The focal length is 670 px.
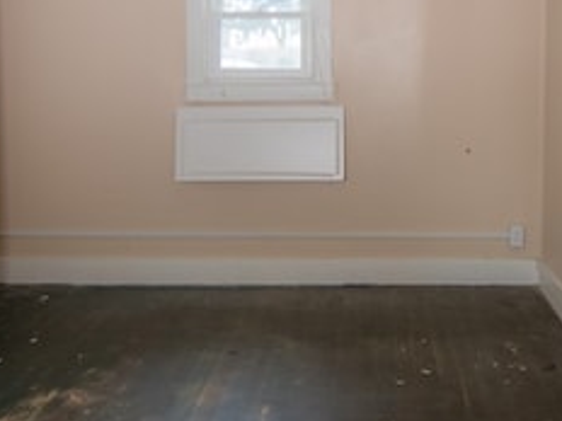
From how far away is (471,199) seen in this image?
3.62 metres

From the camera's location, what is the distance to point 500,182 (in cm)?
358

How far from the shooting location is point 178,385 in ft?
9.25

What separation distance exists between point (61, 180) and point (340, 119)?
1588 millimetres

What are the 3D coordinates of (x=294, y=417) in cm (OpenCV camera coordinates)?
(7, 72, 253)

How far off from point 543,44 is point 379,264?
1505mm

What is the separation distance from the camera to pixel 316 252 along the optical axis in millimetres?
3810

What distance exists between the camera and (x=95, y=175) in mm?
3867

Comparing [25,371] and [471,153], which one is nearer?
[25,371]

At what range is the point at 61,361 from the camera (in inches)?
121

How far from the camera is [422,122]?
3.56 meters

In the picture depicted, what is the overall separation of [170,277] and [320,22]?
5.37 ft

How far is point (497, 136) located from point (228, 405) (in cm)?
196

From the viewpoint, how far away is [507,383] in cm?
267

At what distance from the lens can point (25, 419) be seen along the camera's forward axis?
2.64 metres

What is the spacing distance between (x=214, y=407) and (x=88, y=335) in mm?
958

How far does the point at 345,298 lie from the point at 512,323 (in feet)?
2.85

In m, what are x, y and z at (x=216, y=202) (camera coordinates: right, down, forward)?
(-0.34, -0.07, 3.81)

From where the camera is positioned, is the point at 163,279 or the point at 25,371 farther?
the point at 163,279

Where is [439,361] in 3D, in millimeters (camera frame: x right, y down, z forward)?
(683, 619, 2883)
